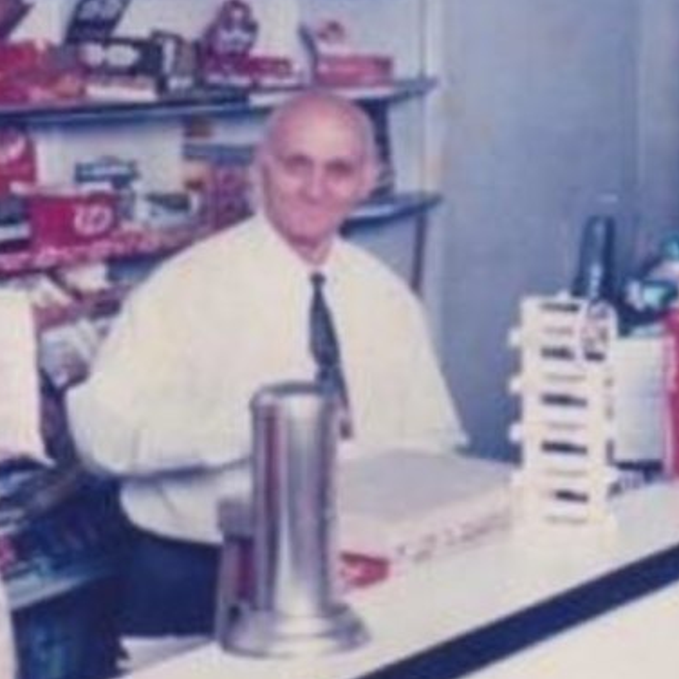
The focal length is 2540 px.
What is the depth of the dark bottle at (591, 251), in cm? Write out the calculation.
Endpoints: (596, 212), (592, 302)
Physical size ≈ 24.0 cm
Apparent size = √((596 - 592)² + (302 - 212)²) = 90 px
Depth = focal length · physical size / apparent size = 2540 · 24.0 / 90 = 677.3 cm
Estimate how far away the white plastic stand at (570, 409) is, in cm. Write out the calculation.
Endpoints: (563, 292), (561, 524)
Physical size ≈ 29.8 cm
Apparent size = √((563 - 561)² + (524 - 292)²) = 232 px
Depth = focal length · physical size / apparent size = 2540 · 29.8 / 232 = 326.3 cm
